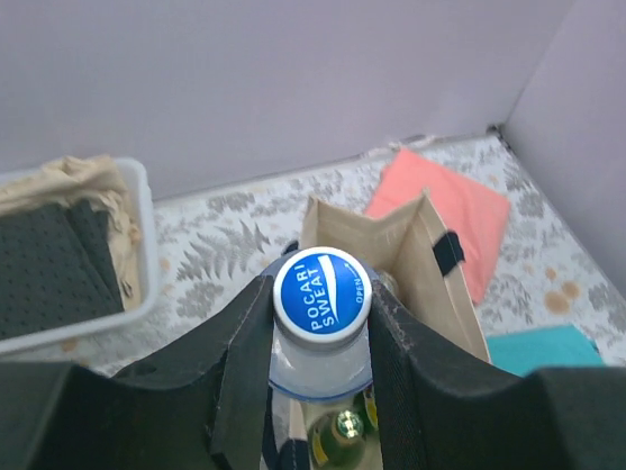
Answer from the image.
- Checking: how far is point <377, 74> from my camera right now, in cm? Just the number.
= 71
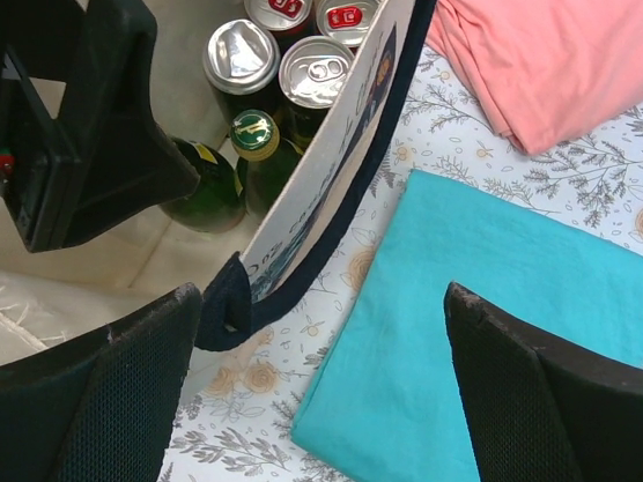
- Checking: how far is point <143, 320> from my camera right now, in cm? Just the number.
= 11
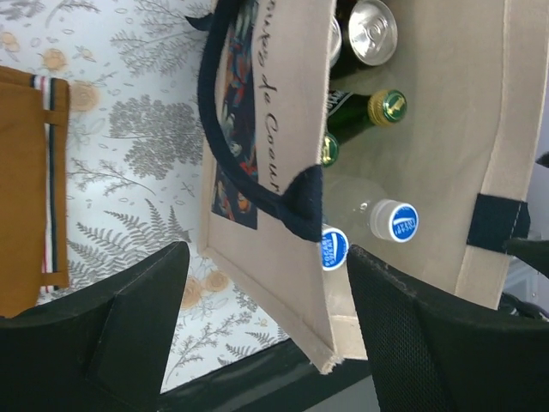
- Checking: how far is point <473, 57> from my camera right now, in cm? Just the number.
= 25
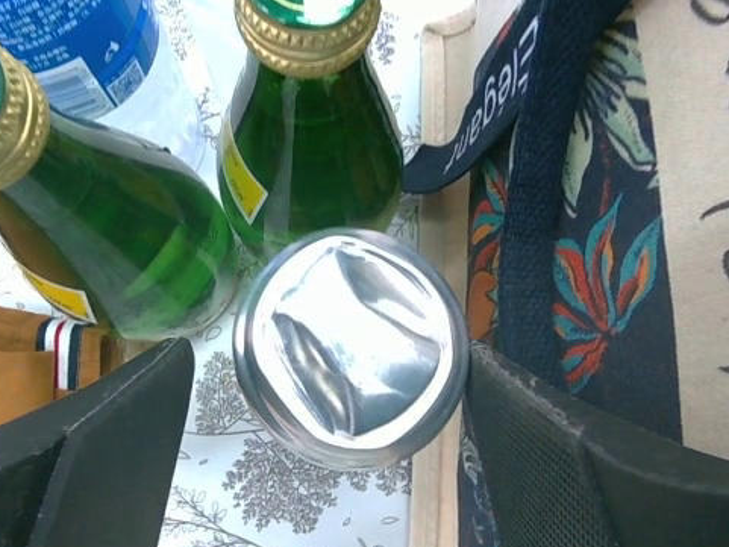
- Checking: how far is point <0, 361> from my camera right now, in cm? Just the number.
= 22
